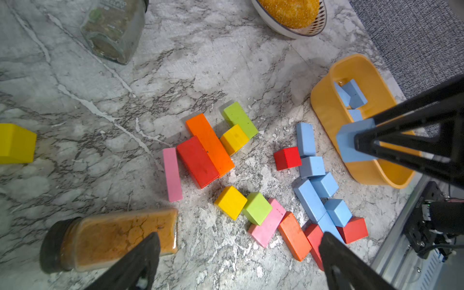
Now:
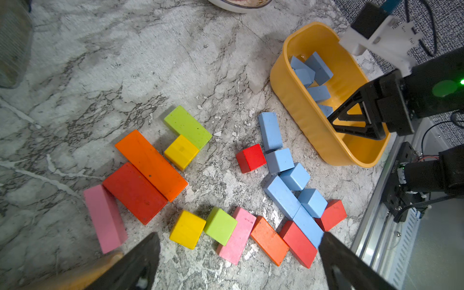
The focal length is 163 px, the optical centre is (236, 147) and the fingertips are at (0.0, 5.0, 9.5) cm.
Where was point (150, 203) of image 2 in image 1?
[207, 172]
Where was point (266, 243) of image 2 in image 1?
[292, 237]
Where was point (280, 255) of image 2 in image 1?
[303, 252]
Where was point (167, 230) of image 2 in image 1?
[211, 201]
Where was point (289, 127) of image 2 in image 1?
[321, 141]
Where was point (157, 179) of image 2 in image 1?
[213, 156]
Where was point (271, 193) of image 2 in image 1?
[300, 193]
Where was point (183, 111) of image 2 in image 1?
[239, 106]
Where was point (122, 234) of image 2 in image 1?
[180, 193]
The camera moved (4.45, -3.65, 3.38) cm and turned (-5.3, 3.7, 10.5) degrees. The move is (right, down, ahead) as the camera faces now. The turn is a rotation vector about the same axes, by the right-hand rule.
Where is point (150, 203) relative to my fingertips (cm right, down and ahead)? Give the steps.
Match in image 1: (207, 172)
Lens distortion: small
Without the rotation = (207, 172) rotated by (5.3, -3.7, -10.5) degrees = (200, 163)
Parallax in x = 200 − 150 = 50 px
Pixels from centre = 200 − 236 = -36 px
Depth = (focal length × move right − pixels from centre × move ahead) / parallax = (163 × 4.45 − (-36) × 3.38) / 50 = (725.35 − (-121.68)) / 50 = 847.03 / 50 = 16.9 cm
Right of the camera ≈ -9.0 cm
Down from the camera ≈ 5.5 cm
From the fingertips = (right, down, depth) − fingertips = (-9.0, 5.5, 16.9) − (0.0, 5.0, 9.5) = (-9.0, 0.5, 7.4) cm
If I closed now, would that point be between the fingertips? no
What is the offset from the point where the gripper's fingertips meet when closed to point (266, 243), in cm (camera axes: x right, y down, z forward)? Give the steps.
Match in image 1: (292, 237)
Lens distortion: small
Without the rotation = (292, 237) rotated by (5.3, -3.7, -10.5) degrees = (292, 207)
Parallax in y = 207 − 243 = -36 px
Pixels from centre = 207 − 147 = 60 px
Depth = (focal length × move down − pixels from centre × move ahead) / parallax = (163 × (-3.65) − 60 × 3.38) / (-36) = (-594.95 − 202.8) / (-36) = -797.75 / (-36) = 22.2 cm
Right of the camera ≈ 4.1 cm
Down from the camera ≈ 12.3 cm
From the fingertips = (right, down, depth) − fingertips = (4.1, 12.3, 22.2) − (0.0, 5.0, 9.5) = (4.1, 7.3, 12.7) cm
If I closed now, would that point be between the fingertips? no
